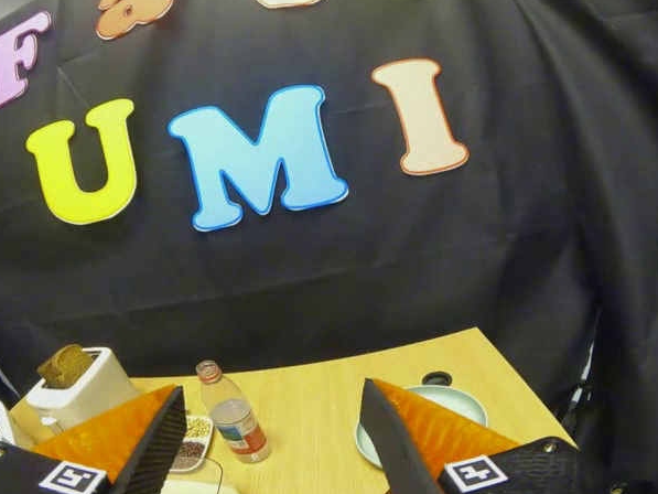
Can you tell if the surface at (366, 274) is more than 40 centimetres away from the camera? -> Yes.
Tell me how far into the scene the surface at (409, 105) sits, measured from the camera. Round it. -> 73 centimetres.
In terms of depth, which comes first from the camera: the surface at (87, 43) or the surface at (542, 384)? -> The surface at (87, 43).
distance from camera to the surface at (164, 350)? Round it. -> 80 centimetres.
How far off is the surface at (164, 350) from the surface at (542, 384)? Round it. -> 105 centimetres.
